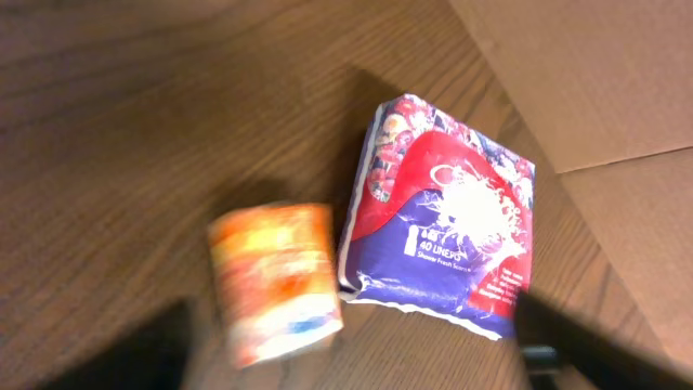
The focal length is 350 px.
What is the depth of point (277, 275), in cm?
16.2
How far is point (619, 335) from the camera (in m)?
0.368
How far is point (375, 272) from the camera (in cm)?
18.4
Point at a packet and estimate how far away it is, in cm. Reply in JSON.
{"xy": [436, 244], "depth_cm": 20.0}
